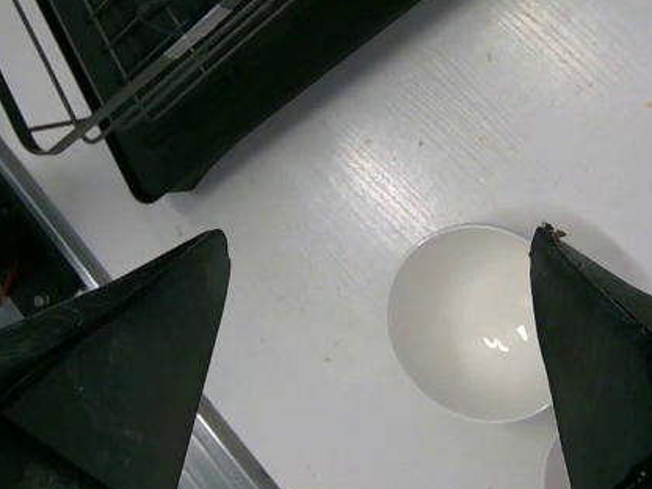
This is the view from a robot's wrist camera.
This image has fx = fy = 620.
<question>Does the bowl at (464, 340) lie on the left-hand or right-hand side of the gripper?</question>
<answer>right</answer>
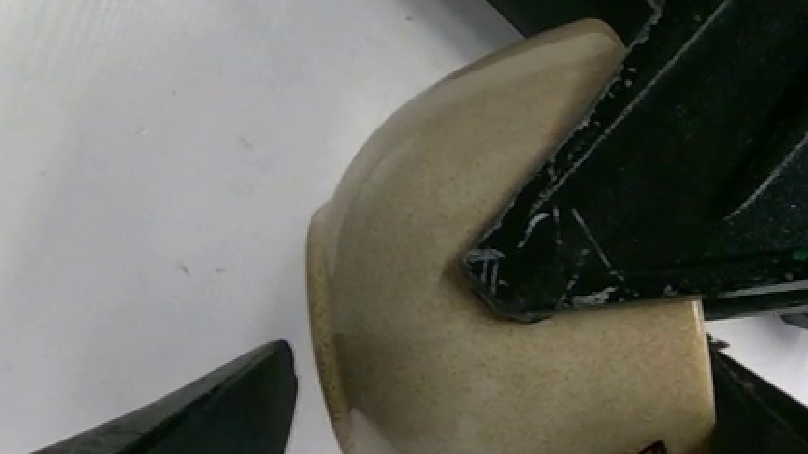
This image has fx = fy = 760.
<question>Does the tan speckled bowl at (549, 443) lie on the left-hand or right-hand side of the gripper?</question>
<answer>right</answer>
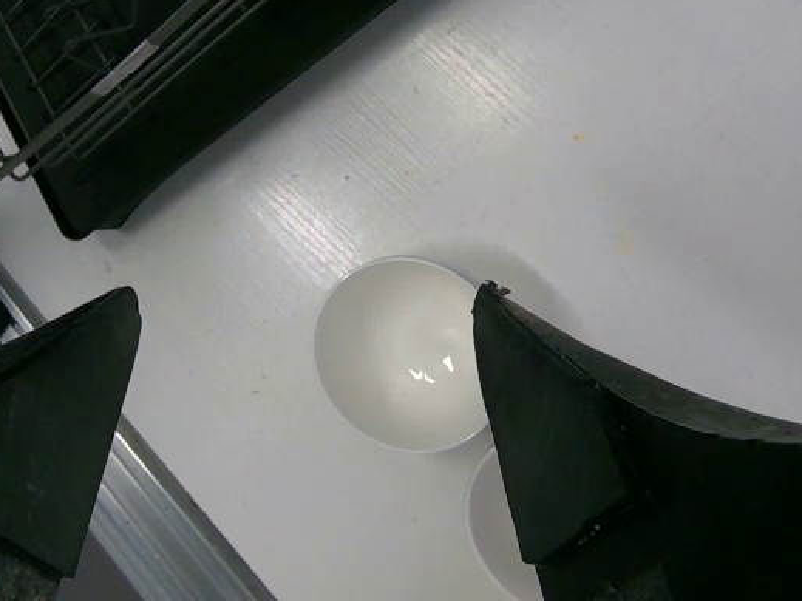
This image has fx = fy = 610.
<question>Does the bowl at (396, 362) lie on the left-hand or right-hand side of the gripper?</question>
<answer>right</answer>
